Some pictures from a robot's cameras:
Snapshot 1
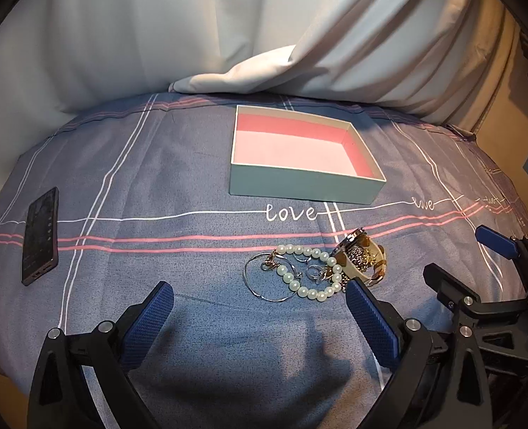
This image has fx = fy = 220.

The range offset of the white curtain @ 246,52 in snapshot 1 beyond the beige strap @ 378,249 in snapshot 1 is 18 cm.
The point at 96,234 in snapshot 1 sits 20 cm from the camera.
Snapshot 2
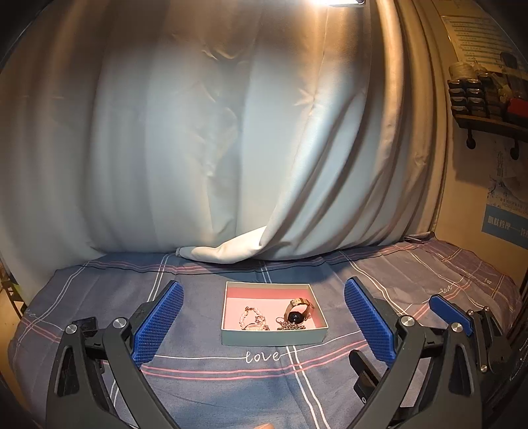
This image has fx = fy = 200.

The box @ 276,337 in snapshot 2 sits 32 cm from the camera.
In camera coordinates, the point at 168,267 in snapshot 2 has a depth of 55 cm.
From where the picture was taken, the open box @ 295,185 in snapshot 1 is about 25 cm away.
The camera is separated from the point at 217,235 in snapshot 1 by 22 cm.
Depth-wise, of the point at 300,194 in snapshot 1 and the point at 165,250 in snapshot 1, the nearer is the point at 165,250 in snapshot 1.
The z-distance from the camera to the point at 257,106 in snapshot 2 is 39 cm.
